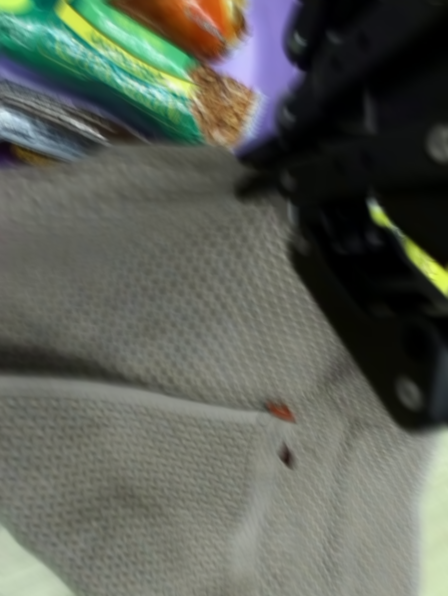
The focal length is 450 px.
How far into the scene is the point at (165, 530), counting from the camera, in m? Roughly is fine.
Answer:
roughly 0.22 metres
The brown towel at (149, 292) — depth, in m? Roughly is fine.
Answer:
roughly 0.20 metres
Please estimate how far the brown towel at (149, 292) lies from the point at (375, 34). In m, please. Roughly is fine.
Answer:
roughly 0.14 metres
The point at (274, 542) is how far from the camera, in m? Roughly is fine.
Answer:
roughly 0.25 metres
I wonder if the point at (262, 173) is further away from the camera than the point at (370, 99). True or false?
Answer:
true
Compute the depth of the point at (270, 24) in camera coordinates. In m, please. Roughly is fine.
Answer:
roughly 0.25 metres
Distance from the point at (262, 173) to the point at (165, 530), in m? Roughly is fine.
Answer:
roughly 0.17 metres
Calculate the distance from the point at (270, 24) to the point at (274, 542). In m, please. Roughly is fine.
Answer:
roughly 0.28 metres
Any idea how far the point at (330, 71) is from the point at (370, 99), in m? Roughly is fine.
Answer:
roughly 0.01 metres
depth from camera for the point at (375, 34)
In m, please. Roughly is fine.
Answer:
roughly 0.08 metres
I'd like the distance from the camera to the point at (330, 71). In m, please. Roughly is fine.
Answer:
roughly 0.09 metres
